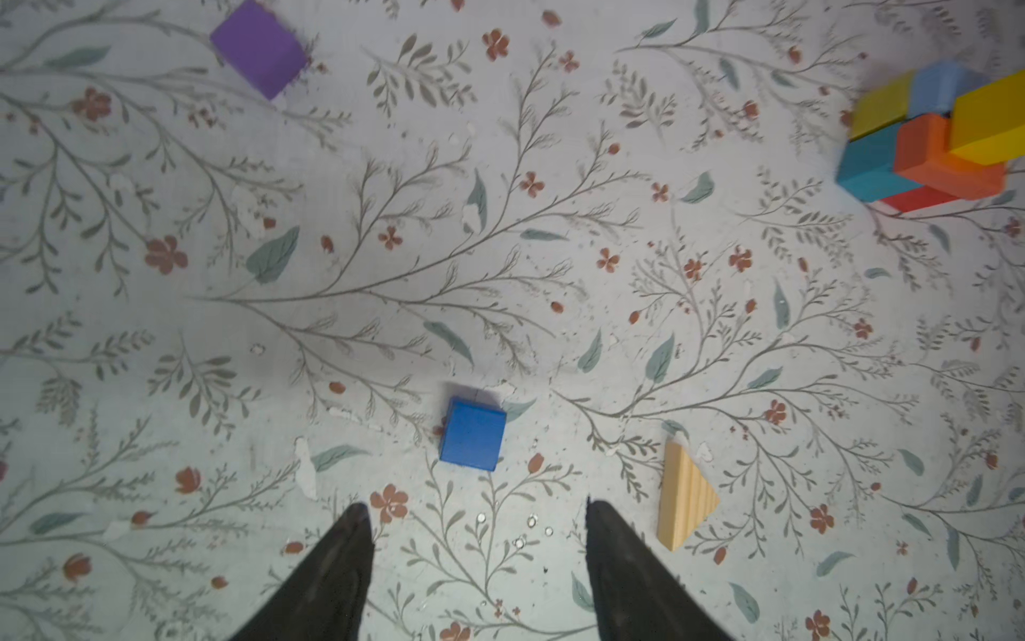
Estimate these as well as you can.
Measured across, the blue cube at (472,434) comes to 3.0 cm.
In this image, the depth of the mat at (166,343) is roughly 17.8 cm.
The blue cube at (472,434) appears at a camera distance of 18.6 cm.
